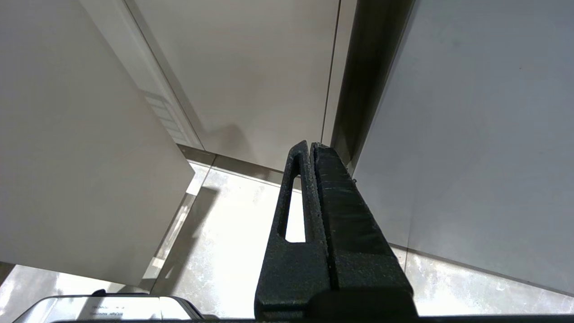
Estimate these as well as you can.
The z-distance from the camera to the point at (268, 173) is 85.0 cm.
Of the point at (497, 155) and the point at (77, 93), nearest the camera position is the point at (497, 155).
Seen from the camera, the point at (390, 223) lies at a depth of 57.1 cm.
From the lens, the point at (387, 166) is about 41.3 cm away.
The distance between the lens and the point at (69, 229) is 42.6 cm.
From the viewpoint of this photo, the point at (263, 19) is 37.2 cm away.
